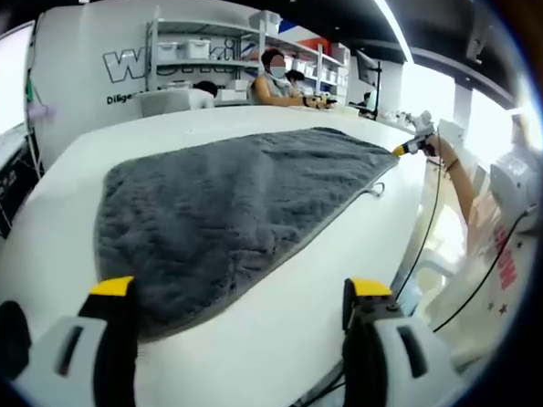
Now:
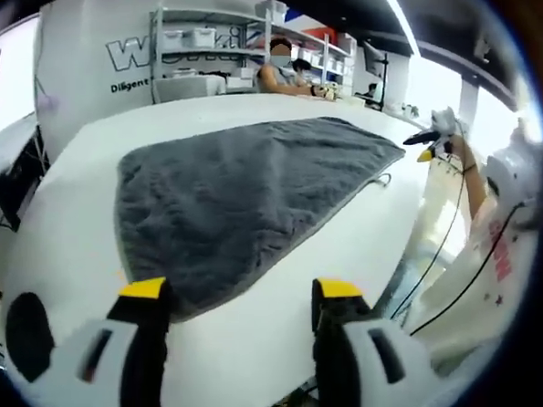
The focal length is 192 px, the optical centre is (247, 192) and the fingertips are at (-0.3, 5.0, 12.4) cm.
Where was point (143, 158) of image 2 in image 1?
[128, 172]
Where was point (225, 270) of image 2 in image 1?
[196, 292]
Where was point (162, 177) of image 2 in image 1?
[145, 191]
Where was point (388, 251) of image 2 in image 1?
[383, 264]
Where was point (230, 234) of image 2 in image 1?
[206, 254]
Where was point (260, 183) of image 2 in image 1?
[242, 199]
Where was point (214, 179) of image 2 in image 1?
[198, 194]
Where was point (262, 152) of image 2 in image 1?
[247, 166]
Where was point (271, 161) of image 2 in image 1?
[256, 174]
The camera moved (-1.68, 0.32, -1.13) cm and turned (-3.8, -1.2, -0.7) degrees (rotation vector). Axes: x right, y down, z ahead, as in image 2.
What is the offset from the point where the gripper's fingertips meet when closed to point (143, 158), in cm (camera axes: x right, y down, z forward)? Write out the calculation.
Match in image 1: (128, 172)
Lens distortion: too large to triangulate
Estimated depth ≈ 27.7 cm
Right of the camera ≈ -16.8 cm
Down from the camera ≈ -5.6 cm
From the fingertips = (right, down, depth) - fingertips = (-16.8, -5.6, 27.7) - (-0.3, 5.0, 12.4) = (-16.5, -10.6, 15.3) cm
Between the fingers? no
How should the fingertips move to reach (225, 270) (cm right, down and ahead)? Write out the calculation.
Match in image 1: (196, 292)
Lens distortion: too large to triangulate
Estimated depth ≈ 13.4 cm
Right of the camera ≈ -1.6 cm
Down from the camera ≈ 5.8 cm
From the fingertips = (right, down, depth) - fingertips = (-1.6, 5.8, 13.4) - (-0.3, 5.0, 12.4) = (-1.3, 0.8, 1.0) cm
Between the fingers? maybe
